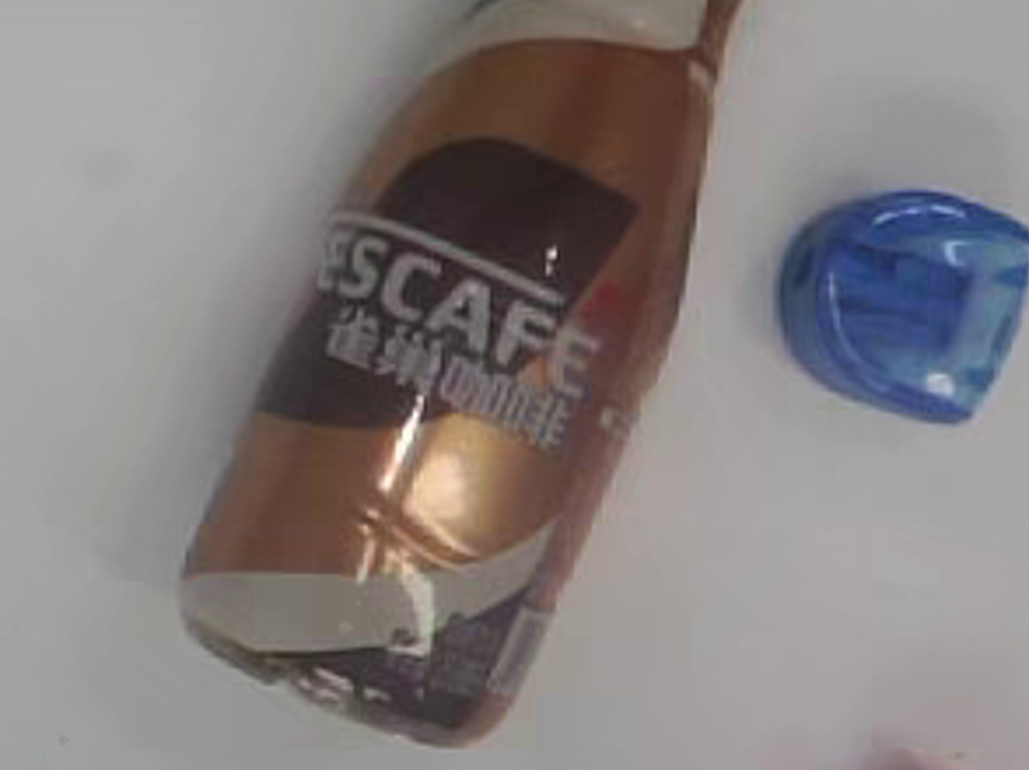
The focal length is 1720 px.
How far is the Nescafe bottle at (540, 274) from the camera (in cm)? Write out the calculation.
Physical span ~ 5.4 cm
Opposite edges: (346, 190), (674, 332)
Apparent span = sqrt((674 - 346)**2 + (332 - 190)**2) = 357 px
Distance from the camera = focal length * physical span / apparent span = 1720 * 5.4 / 357 = 26.0 cm
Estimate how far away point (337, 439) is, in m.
0.25
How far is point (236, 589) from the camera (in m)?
0.26
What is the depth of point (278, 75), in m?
0.29
